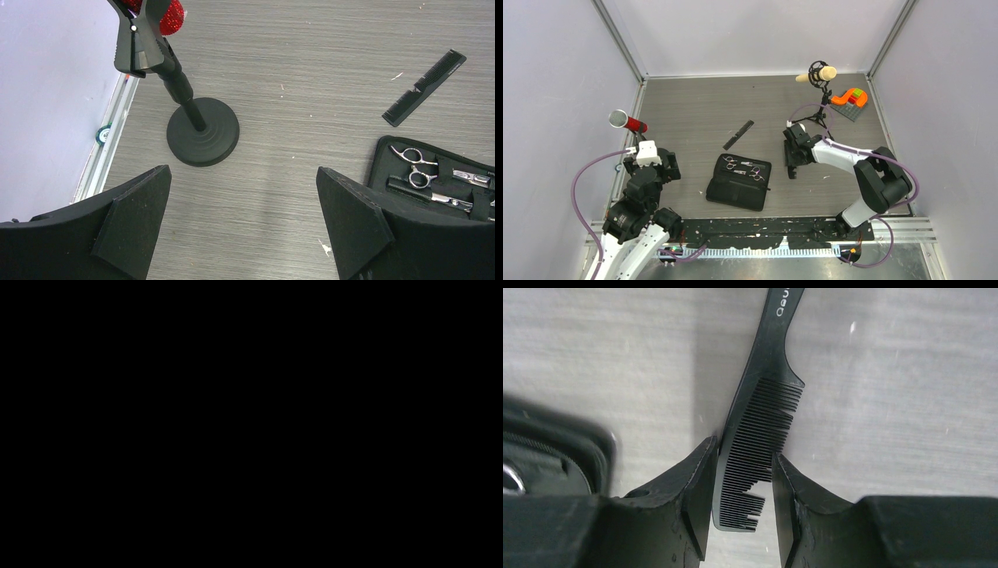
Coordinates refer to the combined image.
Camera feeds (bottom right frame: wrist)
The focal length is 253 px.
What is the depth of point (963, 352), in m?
0.123
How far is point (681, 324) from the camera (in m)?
0.124
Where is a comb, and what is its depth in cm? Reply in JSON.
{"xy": [759, 423], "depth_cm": 14.1}
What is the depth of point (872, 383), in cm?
13.1
